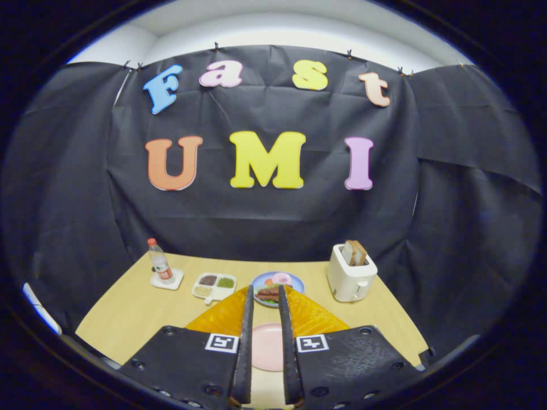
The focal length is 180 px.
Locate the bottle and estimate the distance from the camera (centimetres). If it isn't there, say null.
column 160, row 263, 53.0 cm

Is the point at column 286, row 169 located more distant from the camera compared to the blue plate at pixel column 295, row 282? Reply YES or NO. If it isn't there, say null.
YES.

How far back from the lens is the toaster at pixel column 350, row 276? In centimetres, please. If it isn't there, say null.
Looks like 49.9 cm.

